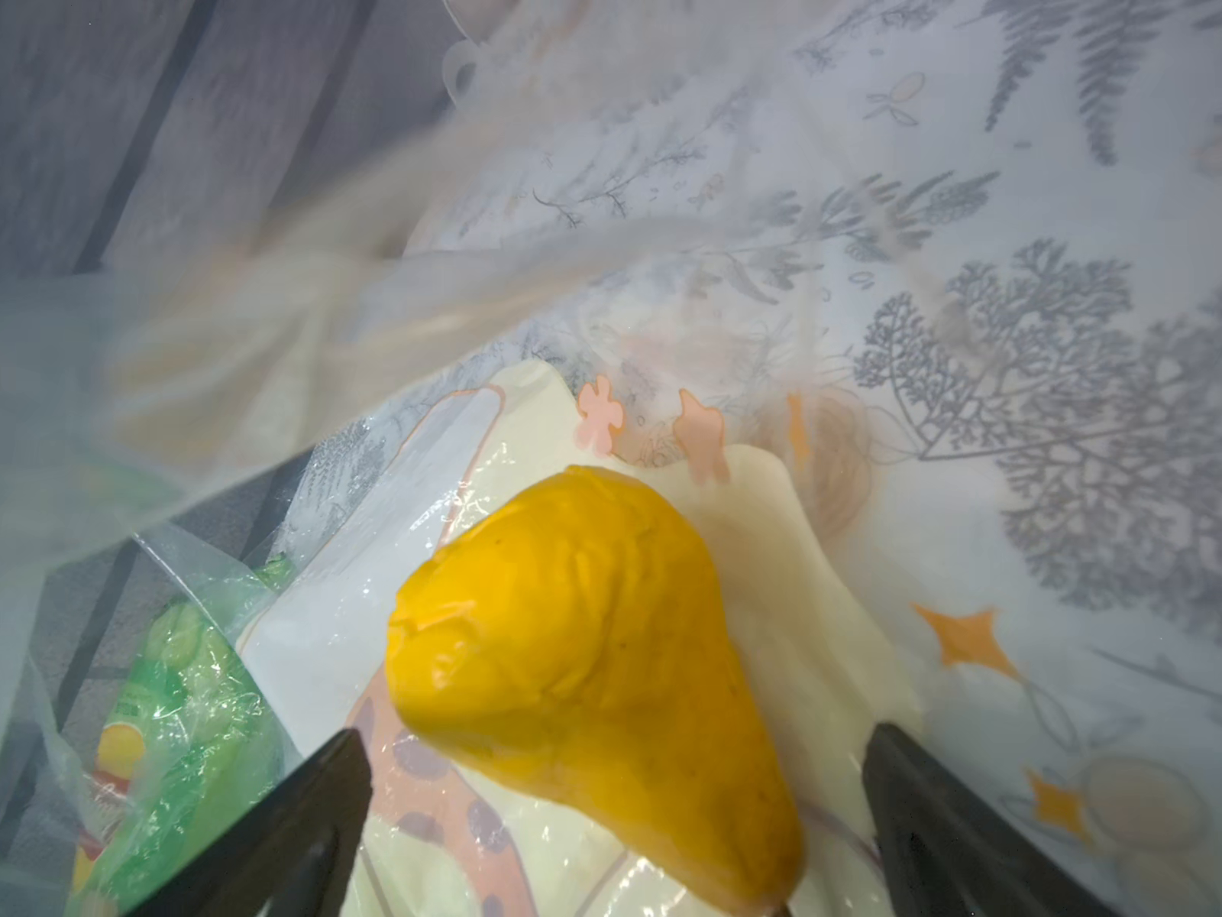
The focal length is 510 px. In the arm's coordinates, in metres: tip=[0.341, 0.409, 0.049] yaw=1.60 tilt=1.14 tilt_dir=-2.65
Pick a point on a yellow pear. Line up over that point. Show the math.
Yellow pear: pixel (583, 652)
Going straight down, the gripper lands at: (612, 755)
Gap right in the image ≈ 0.012 m, after correcting for the viewing angle (in raw pixels, the point is left of the landing spot)
Gap up in the image ≈ 0.014 m
Image right, in the arm's axes = (cos(yaw), sin(yaw)) = (cos(1.60), sin(1.60)) = (-0.029, 1.000)
Image up, in the arm's axes = (-sin(yaw), cos(yaw)) = (-1.000, -0.029)
Move = gap right × image right + gap up × image up = 0.012 × (-0.029, 1.000) + 0.014 × (-1.000, -0.029) = (-0.014, 0.012) m
Goal = tip + move = (0.341, 0.409) + (-0.014, 0.012) = (0.327, 0.421) m
Length of the move = √((-0.014)² + 0.012²) = 0.018 m
Lined up before moving (within 0.02 m)? 0.018 < 0.02, so yes
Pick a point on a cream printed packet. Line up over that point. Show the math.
Cream printed packet: pixel (783, 541)
Going straight down, the gripper lands at: (612, 755)
Gap right in the image ≈ 0.023 m
Gap up in the image ≈ 0.043 m
Image right, in the arm's axes = (cos(yaw), sin(yaw)) = (cos(1.60), sin(1.60)) = (-0.029, 1.000)
Image up, in the arm's axes = (-sin(yaw), cos(yaw)) = (-1.000, -0.029)
Move = gap right × image right + gap up × image up = 0.023 × (-0.029, 1.000) + 0.043 × (-1.000, -0.029) = (-0.044, 0.022) m
Goal = tip + move = (0.341, 0.409) + (-0.044, 0.022) = (0.297, 0.431) m
Length of the move = √((-0.044)² + 0.022²) = 0.049 m
Lined up before moving (within 0.02 m)? 0.049 ≥ 0.02, so no
